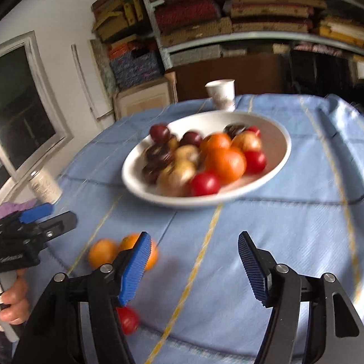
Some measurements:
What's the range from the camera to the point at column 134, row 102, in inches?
54.2 inches
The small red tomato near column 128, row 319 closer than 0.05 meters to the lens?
No
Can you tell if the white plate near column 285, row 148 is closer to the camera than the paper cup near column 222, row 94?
Yes
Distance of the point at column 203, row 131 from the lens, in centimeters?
34.1 centimeters
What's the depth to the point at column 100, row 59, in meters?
1.221 meters
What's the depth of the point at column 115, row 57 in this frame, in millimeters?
1275 millimeters
